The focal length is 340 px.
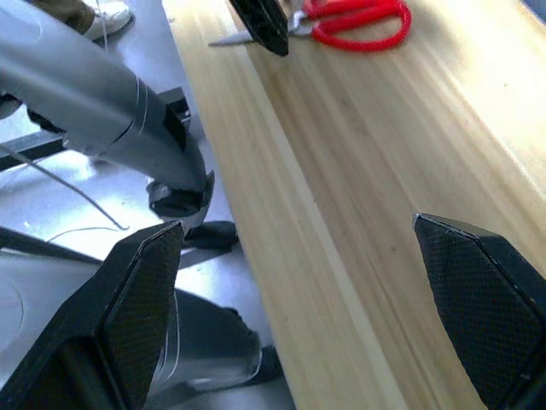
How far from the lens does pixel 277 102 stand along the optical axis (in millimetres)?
255

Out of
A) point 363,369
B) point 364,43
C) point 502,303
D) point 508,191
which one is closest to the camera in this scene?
point 502,303

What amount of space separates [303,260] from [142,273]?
14.2 cm

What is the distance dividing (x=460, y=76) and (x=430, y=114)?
4.8 cm

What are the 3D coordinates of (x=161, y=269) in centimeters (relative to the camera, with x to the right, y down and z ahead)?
(-2.6, 1.6, 8.3)

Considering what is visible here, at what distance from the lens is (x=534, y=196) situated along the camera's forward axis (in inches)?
8.36

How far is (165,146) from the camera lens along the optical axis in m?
0.406

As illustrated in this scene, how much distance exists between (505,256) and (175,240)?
81 mm

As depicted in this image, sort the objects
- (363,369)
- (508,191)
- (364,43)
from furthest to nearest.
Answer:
(364,43)
(508,191)
(363,369)

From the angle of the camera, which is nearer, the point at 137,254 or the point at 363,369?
the point at 137,254

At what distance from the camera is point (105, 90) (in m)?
0.323

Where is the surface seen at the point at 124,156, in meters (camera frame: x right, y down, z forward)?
(-0.164, -0.055, 0.385)

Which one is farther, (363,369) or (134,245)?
(363,369)

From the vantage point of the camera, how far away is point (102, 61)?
0.327 m

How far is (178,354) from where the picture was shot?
27.3cm

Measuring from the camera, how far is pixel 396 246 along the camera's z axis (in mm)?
204

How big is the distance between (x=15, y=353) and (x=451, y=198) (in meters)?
0.275

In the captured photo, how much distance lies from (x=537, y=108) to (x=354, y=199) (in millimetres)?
157

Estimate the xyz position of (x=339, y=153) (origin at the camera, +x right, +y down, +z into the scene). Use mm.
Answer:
(49, -36, 232)

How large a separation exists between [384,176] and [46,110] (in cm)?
29.4

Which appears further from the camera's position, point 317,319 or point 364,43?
point 364,43

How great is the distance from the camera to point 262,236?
211 mm

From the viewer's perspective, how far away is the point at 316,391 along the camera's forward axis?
0.176 metres
